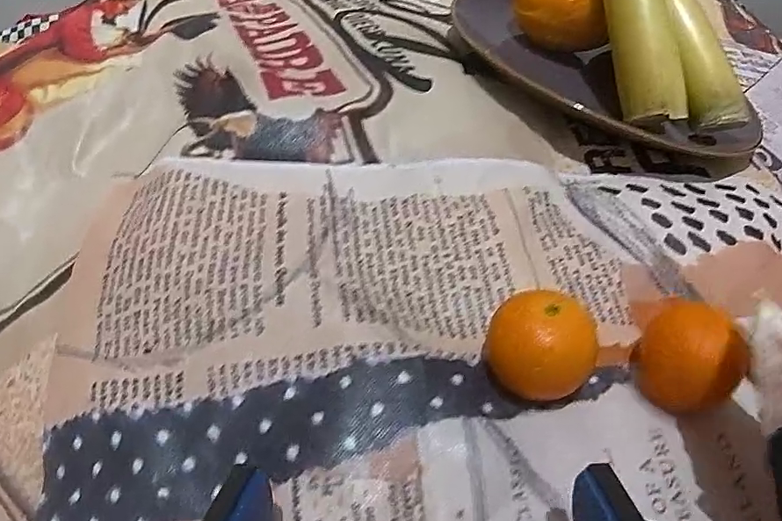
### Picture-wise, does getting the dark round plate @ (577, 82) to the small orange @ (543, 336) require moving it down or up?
down

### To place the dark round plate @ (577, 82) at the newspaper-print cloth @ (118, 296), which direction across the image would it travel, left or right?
left

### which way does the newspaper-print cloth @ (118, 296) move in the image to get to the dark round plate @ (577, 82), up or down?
up

